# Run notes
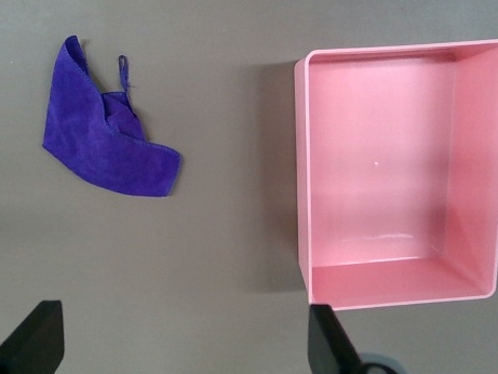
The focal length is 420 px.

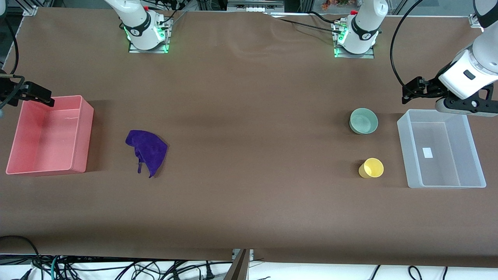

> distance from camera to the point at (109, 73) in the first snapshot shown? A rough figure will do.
about 532mm
